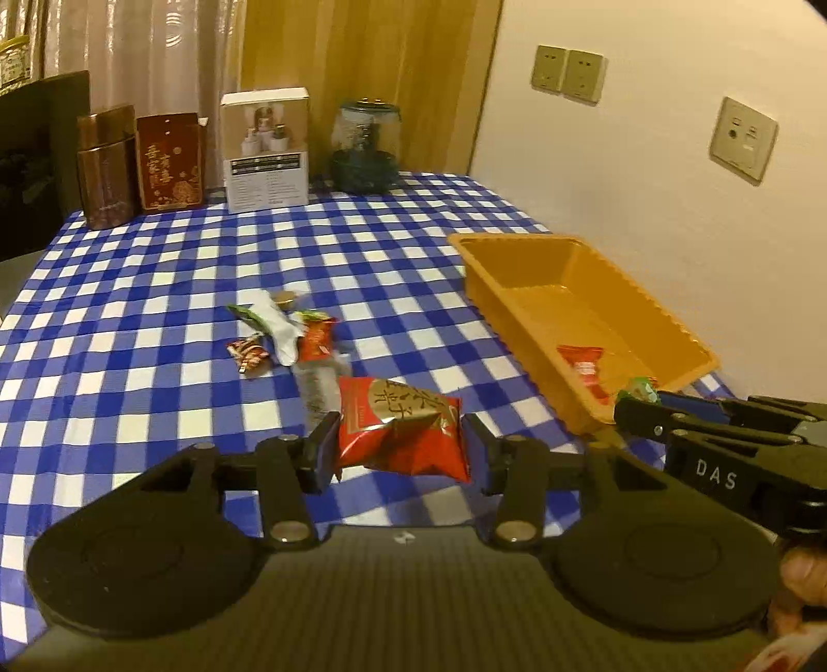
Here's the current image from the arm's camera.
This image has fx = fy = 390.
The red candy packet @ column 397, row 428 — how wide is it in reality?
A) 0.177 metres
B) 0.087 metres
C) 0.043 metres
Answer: C
